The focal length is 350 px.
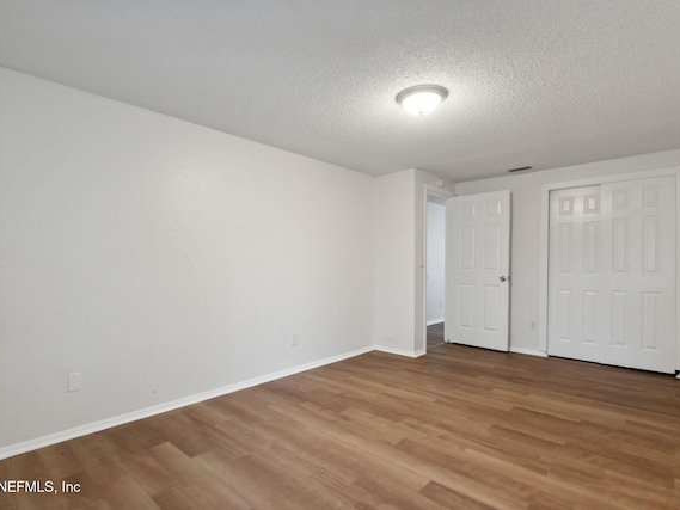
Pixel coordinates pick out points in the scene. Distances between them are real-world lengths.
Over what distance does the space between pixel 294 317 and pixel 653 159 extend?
13.9 ft

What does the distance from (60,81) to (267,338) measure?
2609 millimetres

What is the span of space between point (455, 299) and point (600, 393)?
2.10 metres

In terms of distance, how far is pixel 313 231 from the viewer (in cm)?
402

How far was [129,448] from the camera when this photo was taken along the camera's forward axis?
218 cm

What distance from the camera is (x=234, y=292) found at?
10.6ft

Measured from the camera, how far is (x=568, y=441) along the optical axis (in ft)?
7.68

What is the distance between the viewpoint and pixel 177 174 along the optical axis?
286 cm

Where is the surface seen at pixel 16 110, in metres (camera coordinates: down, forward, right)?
(-0.91, 2.14, -2.04)

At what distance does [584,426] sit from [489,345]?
2246mm

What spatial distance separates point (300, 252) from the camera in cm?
387

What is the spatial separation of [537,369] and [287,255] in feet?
9.97

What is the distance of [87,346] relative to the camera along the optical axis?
2381 mm

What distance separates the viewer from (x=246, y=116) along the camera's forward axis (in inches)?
111

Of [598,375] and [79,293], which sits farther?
[598,375]

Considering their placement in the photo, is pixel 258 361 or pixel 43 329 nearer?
pixel 43 329

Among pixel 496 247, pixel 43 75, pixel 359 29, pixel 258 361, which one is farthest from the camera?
pixel 496 247

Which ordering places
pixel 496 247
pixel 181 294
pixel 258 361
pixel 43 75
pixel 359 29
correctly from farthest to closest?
pixel 496 247 > pixel 258 361 > pixel 181 294 > pixel 43 75 > pixel 359 29

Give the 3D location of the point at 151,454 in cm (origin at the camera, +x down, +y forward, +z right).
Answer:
(123, 211, -116)

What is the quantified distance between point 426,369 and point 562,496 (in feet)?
6.90

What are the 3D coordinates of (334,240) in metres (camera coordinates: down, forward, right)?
(-0.18, 4.28, -0.08)

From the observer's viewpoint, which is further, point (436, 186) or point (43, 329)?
point (436, 186)

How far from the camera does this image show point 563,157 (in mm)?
3968
